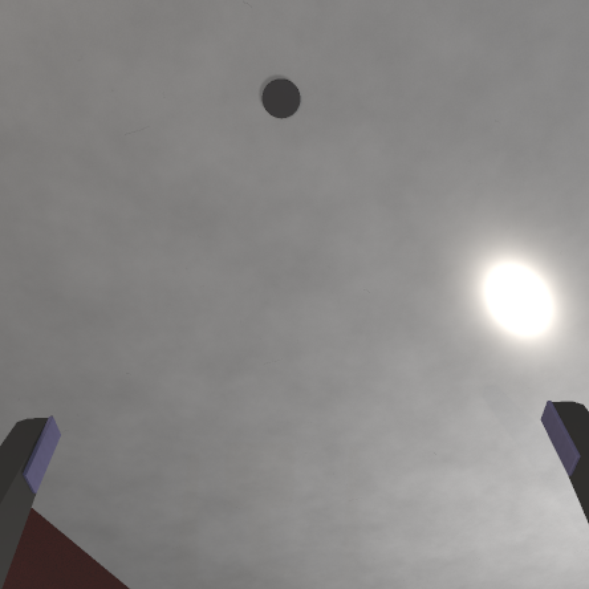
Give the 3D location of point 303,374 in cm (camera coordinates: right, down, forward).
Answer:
(0.8, 7.4, 49.3)

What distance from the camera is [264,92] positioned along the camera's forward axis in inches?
13.54

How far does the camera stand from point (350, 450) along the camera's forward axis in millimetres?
556

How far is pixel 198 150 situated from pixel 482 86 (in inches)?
7.69

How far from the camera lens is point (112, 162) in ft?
1.22

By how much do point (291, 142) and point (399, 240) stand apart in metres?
0.12

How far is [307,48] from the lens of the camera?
331mm

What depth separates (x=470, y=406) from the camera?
0.52 meters

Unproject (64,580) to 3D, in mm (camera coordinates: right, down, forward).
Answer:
(-895, 1111, 2105)

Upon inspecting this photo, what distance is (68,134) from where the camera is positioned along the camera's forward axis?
0.36 metres

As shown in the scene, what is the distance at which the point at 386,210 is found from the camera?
1.303 ft

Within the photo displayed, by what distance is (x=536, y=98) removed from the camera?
0.35 m

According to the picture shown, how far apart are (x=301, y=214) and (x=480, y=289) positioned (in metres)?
0.17
